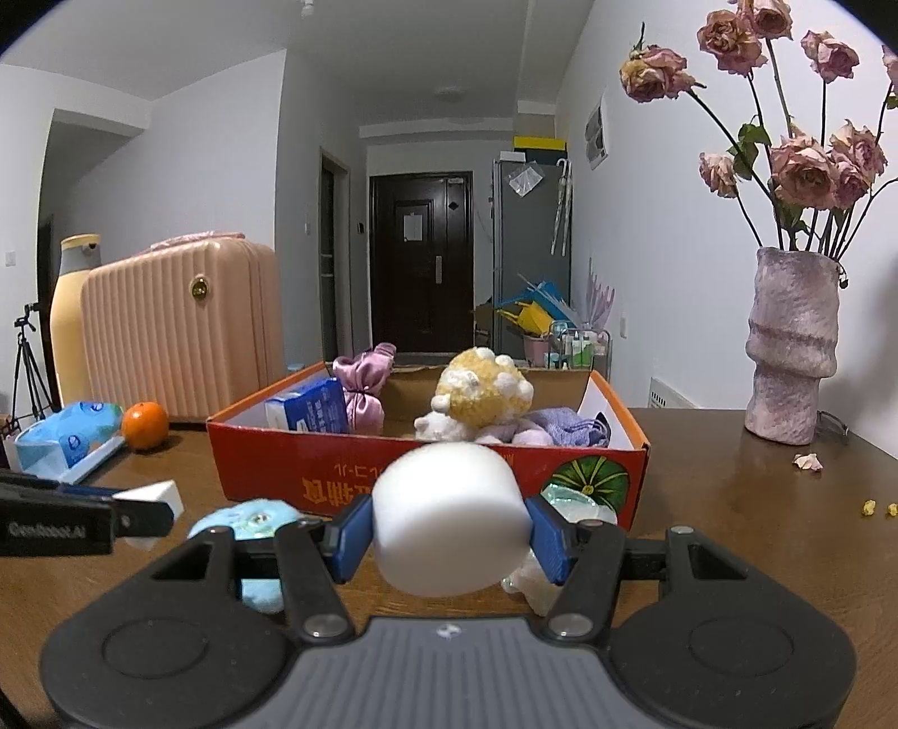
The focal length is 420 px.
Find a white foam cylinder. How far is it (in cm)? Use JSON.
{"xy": [453, 522], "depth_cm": 11.7}
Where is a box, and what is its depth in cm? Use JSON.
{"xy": [316, 471], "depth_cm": 28.4}
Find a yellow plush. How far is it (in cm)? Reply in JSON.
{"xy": [481, 388], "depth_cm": 29.7}
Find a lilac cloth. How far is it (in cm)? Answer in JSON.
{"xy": [363, 373], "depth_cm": 42.6}
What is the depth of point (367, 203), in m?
4.360
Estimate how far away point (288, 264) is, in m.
2.693
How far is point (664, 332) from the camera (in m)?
1.285
